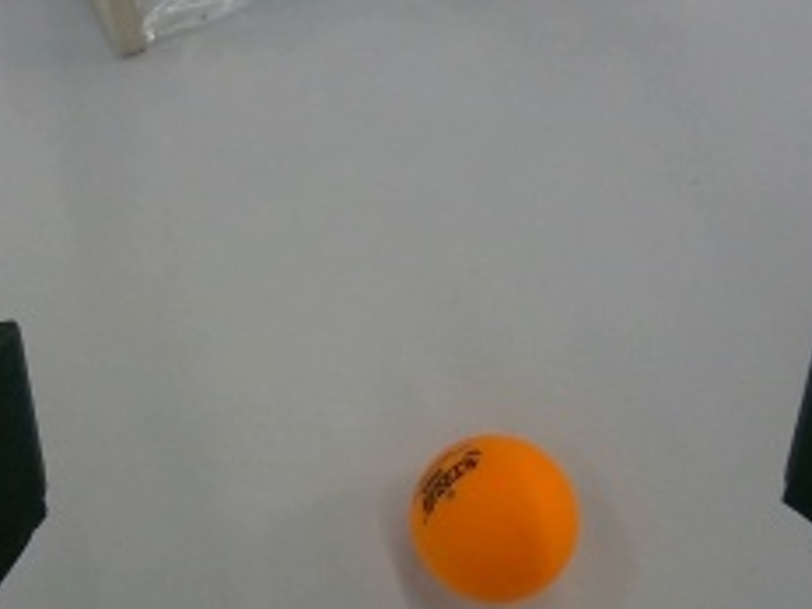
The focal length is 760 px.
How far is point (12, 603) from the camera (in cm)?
20.0
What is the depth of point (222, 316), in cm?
23.4
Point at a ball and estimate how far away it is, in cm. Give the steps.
Pixel: (495, 516)
Edges: (411, 519), (579, 519)
Size in the image = 579 - 411 = 168 px
True size: about 3.9 cm
Distance = focal length * true size / size in the image = 760 * 3.9 / 168 = 17.6 cm
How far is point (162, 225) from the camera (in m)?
0.25
